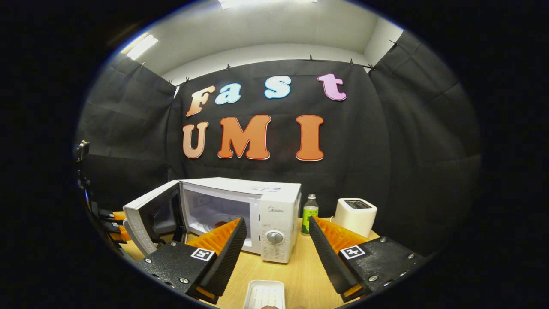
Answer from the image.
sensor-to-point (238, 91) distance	84.9 centimeters
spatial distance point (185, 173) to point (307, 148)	86.9 centimeters
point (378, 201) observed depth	59.4 centimeters
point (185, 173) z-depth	85.2 centimeters
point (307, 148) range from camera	72.7 centimeters
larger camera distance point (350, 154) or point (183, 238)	point (350, 154)
